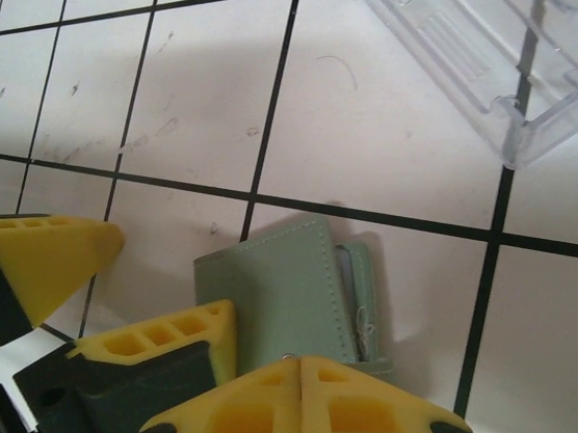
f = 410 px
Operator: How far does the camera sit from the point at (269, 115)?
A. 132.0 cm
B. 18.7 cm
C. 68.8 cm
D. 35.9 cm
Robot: B
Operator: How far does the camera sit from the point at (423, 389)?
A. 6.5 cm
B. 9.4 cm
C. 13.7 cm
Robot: C
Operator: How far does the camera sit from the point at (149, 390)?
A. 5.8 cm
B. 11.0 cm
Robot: B
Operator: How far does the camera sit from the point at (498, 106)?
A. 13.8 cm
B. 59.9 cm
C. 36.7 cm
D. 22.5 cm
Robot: A
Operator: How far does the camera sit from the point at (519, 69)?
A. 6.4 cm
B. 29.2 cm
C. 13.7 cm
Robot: C
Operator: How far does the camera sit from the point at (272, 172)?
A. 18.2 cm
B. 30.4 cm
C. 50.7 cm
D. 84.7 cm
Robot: A
